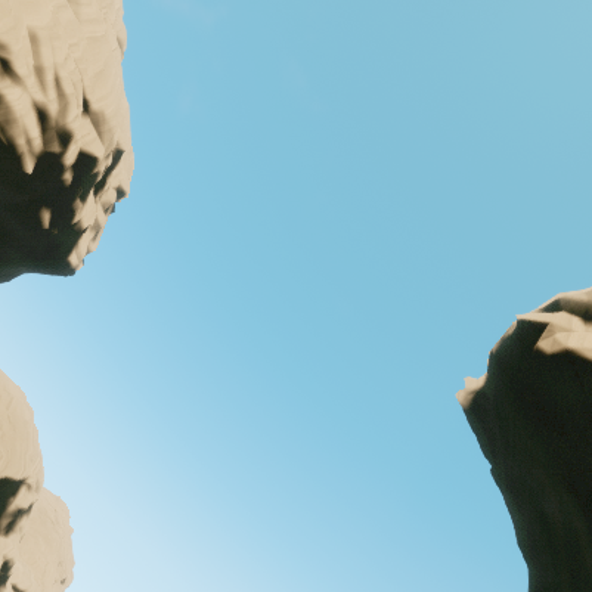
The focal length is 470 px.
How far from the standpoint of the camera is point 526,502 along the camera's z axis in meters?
16.4

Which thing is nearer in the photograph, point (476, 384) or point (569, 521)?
point (569, 521)

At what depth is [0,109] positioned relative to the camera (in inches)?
949

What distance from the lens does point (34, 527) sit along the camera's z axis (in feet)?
168

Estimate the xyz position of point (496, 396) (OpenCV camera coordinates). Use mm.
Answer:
(7522, 3894, 18628)

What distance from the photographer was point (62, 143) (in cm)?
3008

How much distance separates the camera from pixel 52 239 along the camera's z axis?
128 feet

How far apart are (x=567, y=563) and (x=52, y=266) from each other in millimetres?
42700

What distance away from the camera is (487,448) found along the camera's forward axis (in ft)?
65.6

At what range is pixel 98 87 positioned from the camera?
112 feet

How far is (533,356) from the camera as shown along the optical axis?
15474mm

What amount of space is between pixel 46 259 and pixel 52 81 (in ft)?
58.8

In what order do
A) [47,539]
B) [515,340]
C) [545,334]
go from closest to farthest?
[545,334] → [515,340] → [47,539]

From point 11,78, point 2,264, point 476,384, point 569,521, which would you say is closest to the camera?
point 569,521

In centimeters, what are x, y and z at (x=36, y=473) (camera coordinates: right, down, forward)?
(-2069, 1407, 3512)

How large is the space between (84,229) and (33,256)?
5501 millimetres

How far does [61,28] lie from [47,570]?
5169 centimetres

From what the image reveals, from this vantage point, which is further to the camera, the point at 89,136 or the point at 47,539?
the point at 47,539

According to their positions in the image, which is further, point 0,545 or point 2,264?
point 2,264

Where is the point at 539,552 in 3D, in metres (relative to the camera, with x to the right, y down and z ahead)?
(7.63, 8.22, 15.43)

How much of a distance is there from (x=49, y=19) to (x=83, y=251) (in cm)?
2263

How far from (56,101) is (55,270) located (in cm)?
2035

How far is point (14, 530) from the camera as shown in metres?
34.8
